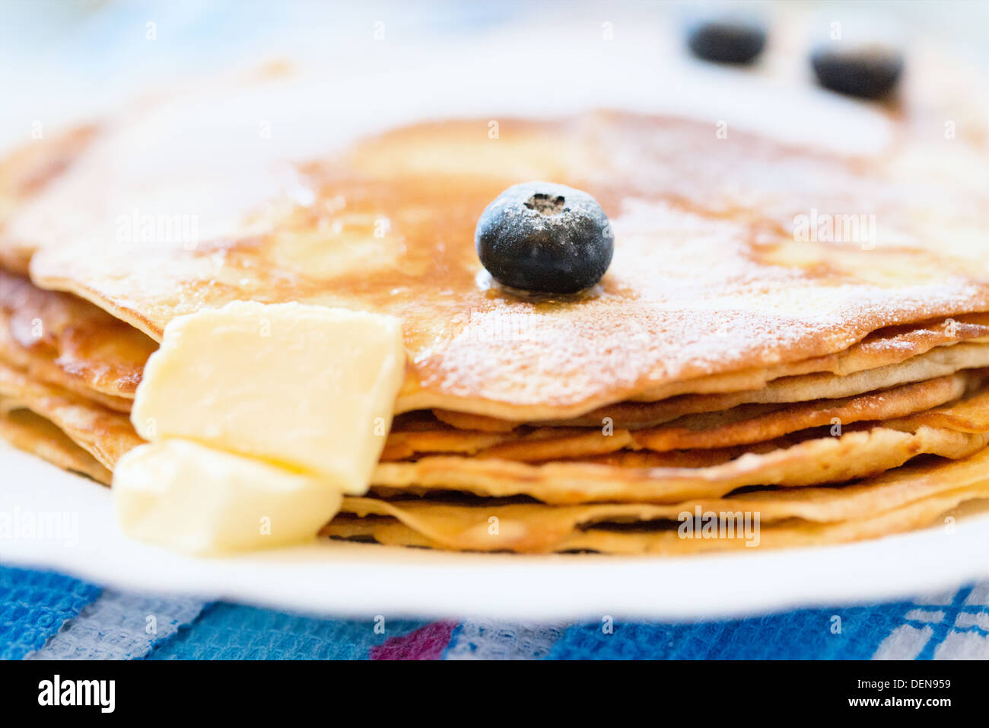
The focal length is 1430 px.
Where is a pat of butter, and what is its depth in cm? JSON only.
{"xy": [279, 386], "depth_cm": 14.9}
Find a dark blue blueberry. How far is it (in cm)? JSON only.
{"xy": [544, 239], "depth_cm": 16.5}
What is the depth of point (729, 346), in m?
0.155
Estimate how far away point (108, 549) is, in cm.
14.6
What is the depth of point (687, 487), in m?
0.150
